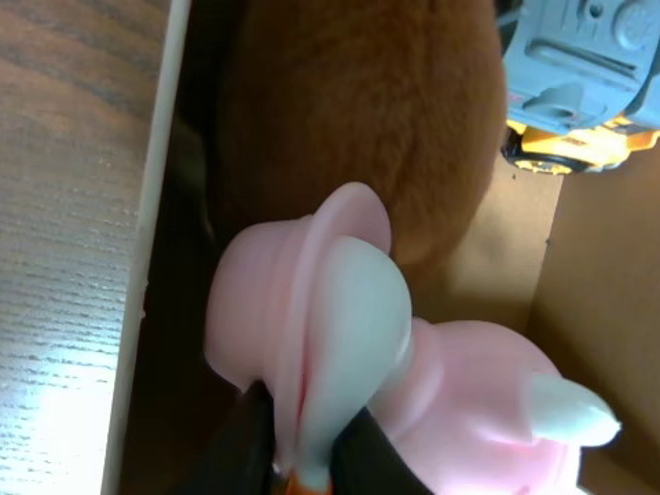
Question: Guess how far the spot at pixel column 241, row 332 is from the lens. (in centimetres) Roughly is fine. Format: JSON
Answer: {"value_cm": 9}

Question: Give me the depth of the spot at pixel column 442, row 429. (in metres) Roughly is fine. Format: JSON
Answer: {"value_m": 0.10}

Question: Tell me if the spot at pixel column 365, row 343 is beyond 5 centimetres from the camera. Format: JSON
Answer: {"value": true}

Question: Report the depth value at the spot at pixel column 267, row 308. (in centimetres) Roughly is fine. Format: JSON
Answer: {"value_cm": 9}

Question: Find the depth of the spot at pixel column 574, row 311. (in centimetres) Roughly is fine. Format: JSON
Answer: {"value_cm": 21}

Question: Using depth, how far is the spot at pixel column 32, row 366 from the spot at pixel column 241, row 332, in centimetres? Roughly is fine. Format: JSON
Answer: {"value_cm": 12}

